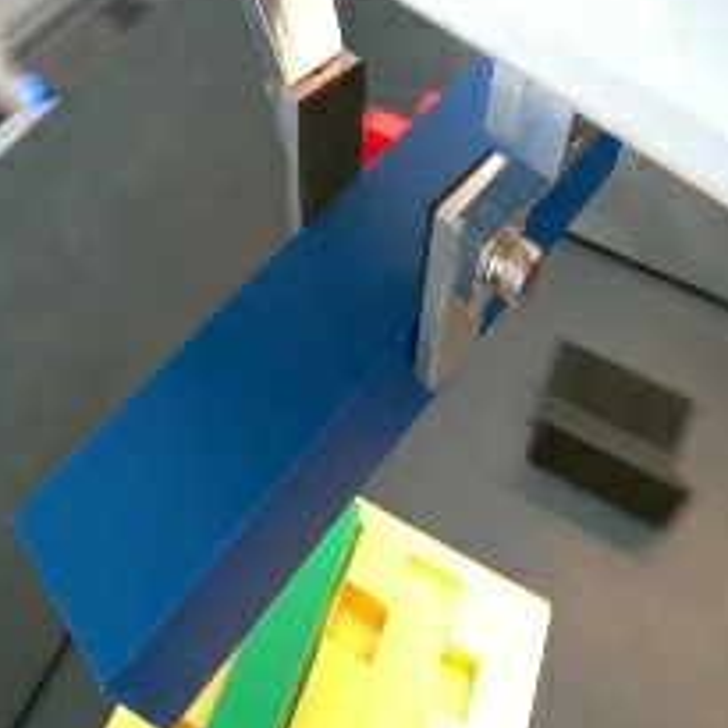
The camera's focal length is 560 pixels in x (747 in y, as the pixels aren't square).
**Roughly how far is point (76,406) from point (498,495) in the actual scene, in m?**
Straight line: 0.34 meters.

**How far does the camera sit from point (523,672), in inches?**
The depth is 14 inches.

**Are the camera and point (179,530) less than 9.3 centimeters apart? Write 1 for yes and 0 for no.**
0

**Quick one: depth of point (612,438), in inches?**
Approximately 19 inches.

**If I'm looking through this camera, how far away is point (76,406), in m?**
Estimated at 0.41 meters.

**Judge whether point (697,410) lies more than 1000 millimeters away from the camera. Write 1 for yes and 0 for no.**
0

